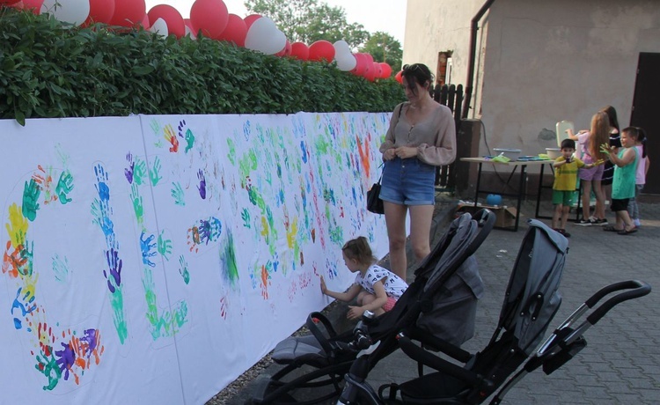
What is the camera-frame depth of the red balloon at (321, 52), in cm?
780.5
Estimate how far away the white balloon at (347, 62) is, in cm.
813.3
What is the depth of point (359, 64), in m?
8.891
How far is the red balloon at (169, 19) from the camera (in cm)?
508.2
